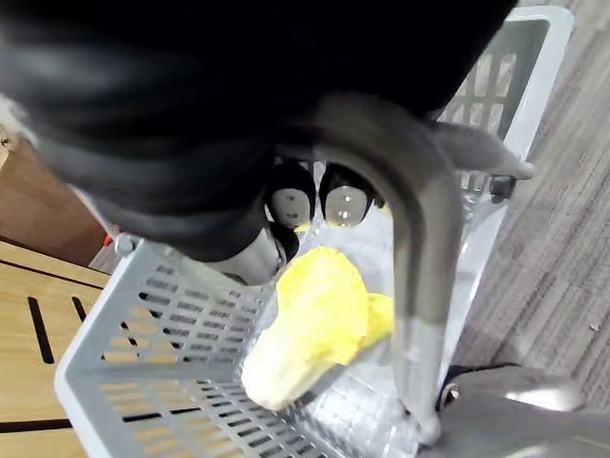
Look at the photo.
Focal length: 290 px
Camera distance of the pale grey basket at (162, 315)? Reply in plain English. 301 millimeters.
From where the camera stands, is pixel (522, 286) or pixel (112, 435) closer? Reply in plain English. Should be pixel (112, 435).
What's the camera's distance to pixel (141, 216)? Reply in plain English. That's 66 millimeters.
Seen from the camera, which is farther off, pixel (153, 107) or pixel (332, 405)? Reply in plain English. Pixel (332, 405) sits farther back.
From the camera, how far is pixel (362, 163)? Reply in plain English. 64 millimeters or so.
